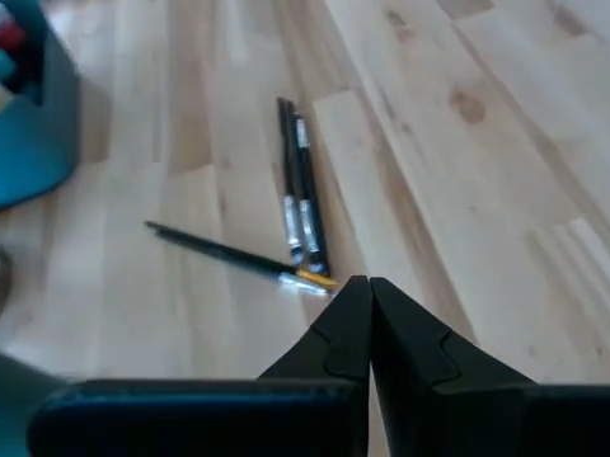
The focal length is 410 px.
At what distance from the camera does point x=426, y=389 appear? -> 60 mm.
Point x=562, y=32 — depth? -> Roughly 308 mm.
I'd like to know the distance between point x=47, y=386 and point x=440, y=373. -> roughly 253 mm
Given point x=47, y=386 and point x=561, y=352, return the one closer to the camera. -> The nearer one is point x=561, y=352.
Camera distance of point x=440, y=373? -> Point x=440, y=373 sits about 59 mm away.
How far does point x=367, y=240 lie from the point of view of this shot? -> Estimated at 259 mm.
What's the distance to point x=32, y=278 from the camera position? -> I'd say 311 mm.
